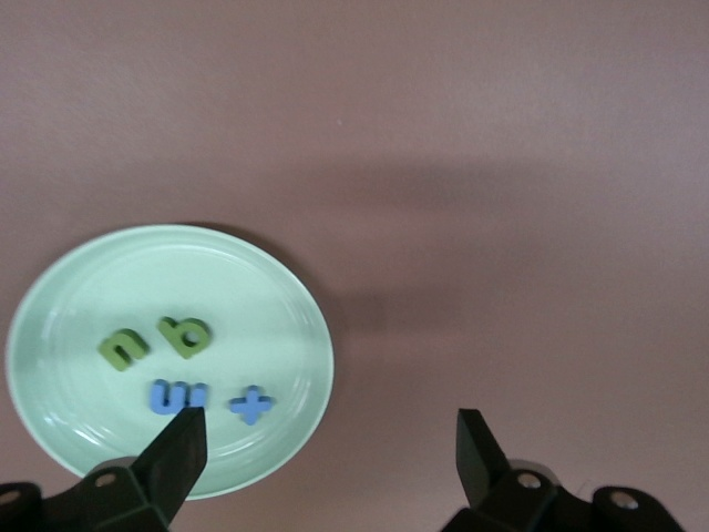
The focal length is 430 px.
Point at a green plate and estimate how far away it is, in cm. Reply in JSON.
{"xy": [84, 409], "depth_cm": 29.2}
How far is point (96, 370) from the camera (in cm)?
29.0
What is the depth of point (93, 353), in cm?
28.6
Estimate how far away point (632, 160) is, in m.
0.329
